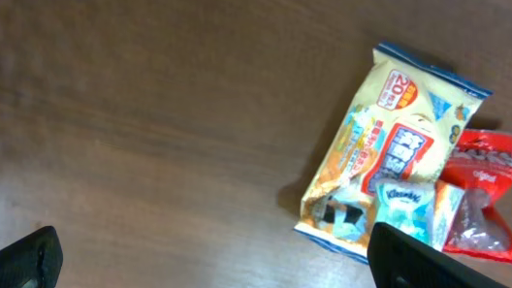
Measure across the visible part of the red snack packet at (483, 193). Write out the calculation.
Actual size ~ 14.1 cm
Endpoints: (483, 131), (483, 258)
Size in pixels = 258 - 131 = 127 px
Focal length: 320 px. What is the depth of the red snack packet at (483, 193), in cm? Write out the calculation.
Distance = focal length * actual size / size in pixels = 320 * 14.1 / 127 = 35.5 cm
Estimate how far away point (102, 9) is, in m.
0.30
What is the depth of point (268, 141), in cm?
34.1
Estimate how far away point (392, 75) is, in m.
0.32
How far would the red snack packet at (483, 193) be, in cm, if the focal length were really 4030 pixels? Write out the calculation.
Distance = focal length * actual size / size in pixels = 4030 * 14.1 / 127 = 447.4 cm
